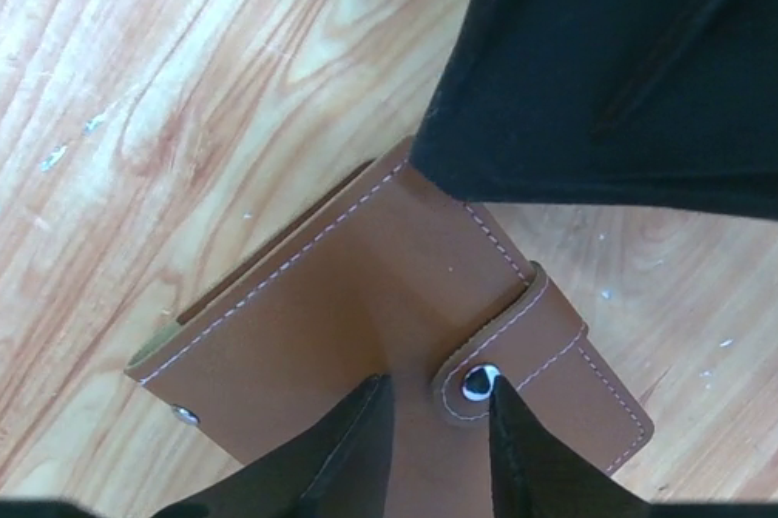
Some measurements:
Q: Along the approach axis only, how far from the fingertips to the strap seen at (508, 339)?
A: 0.010 meters
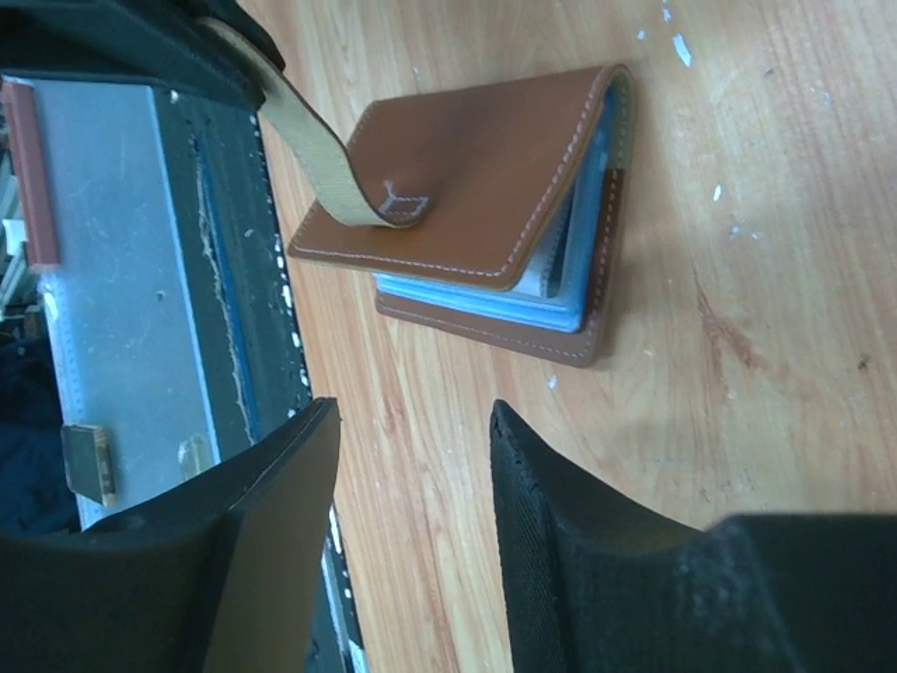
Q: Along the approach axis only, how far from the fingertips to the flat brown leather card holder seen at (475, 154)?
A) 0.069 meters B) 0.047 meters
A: A
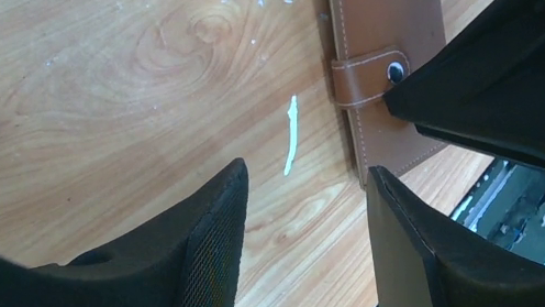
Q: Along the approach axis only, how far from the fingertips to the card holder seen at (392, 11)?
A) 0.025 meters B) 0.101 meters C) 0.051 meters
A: B
